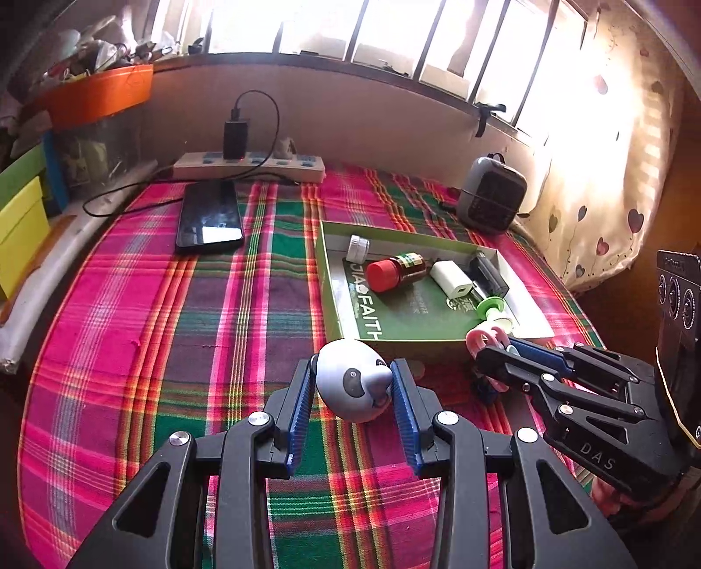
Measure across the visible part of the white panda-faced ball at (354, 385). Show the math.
Real span ≈ 3.7 cm
Edges: (354, 339), (354, 422)
Span in the image = 422 − 339 = 83 px
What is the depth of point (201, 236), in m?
0.24
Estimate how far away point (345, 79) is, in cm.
38.5
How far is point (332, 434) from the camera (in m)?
0.16
